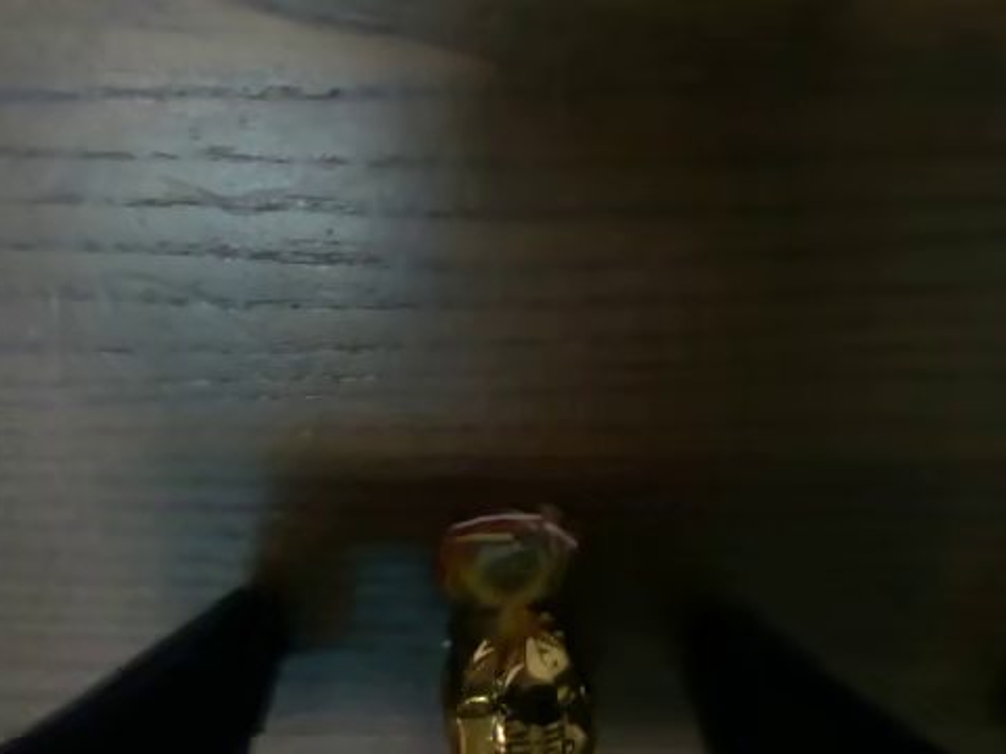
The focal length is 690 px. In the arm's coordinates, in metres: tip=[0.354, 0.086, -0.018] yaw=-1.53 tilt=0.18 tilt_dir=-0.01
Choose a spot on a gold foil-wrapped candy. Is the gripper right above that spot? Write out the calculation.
Gold foil-wrapped candy: at (512, 650)
Where the gripper would land: (488, 594)
Offset right in the picture ≈ 0.003 m
Offset up in the picture ≈ 0.002 m
Picture right, in the arm's axes = (cos(yaw), sin(yaw)) = (cos(-1.53), sin(-1.53)) = (0.041, -0.999)
Picture up, in the arm's axes = (-sin(yaw), cos(yaw)) = (0.999, 0.041)
Move = offset right × picture right + offset up × picture up = 0.003 × (0.041, -0.999) + 0.002 × (0.999, 0.041) = (0.002, -0.003) m
New position = tip + move = (0.354, 0.086) + (0.002, -0.003) = (0.356, 0.083) m
Distance to move = √(0.002² + (-0.003)²) = 0.004 m
Lined up (within 0.02 m)? 0.004 < 0.02, so yes
